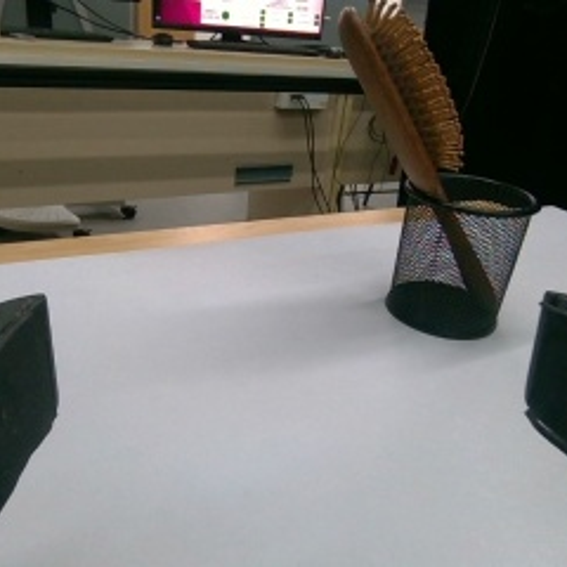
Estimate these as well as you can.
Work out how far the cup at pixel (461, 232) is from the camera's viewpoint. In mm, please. 332 mm
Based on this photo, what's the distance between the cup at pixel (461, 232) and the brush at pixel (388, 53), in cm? 12.2 cm
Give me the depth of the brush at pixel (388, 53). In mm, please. 301 mm
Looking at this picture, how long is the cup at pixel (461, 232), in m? 0.123 m
